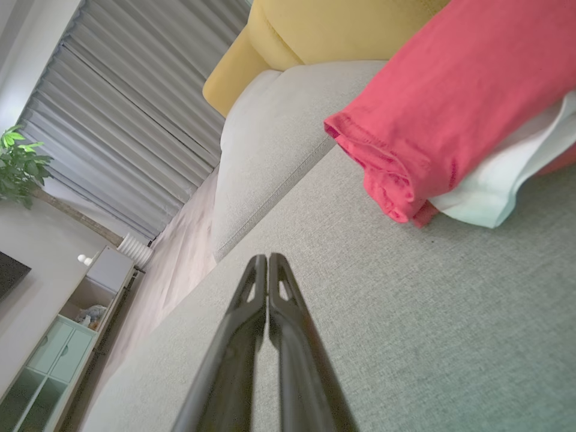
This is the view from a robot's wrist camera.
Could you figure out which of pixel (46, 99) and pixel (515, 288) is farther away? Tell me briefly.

That's pixel (46, 99).

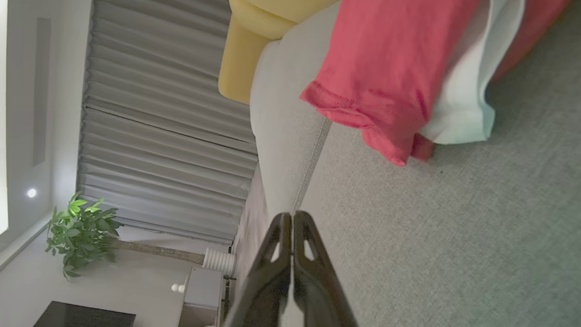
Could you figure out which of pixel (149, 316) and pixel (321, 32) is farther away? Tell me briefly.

That's pixel (149, 316).

